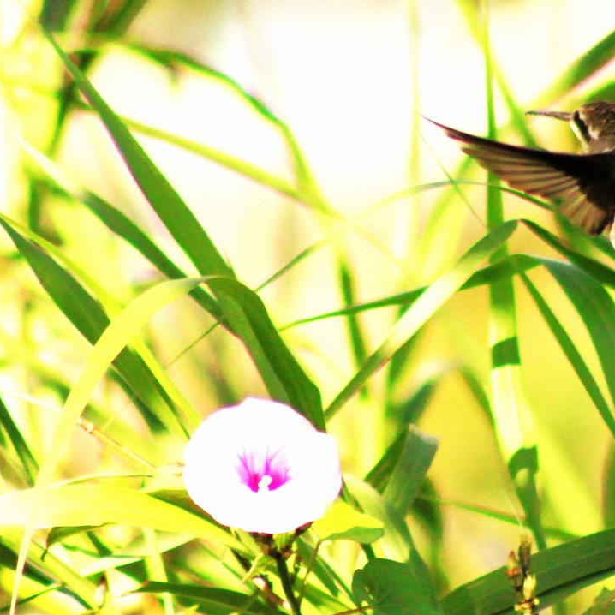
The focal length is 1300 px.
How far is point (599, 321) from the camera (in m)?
0.419
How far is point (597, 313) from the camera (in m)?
0.422
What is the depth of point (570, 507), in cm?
55.9
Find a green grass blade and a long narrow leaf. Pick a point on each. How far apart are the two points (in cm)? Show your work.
Green grass blade: pixel (205, 262), depth ~ 40.4 cm
Long narrow leaf: pixel (423, 312), depth ~ 41.0 cm
Gap across the image ~ 7.0 cm
Depth gap = 41.0 - 40.4 = 0.6 cm
Total distance = sqrt(gap across the image**2 + depth gap**2) = sqrt(7.0**2 + 0.6**2) = 7.0 cm
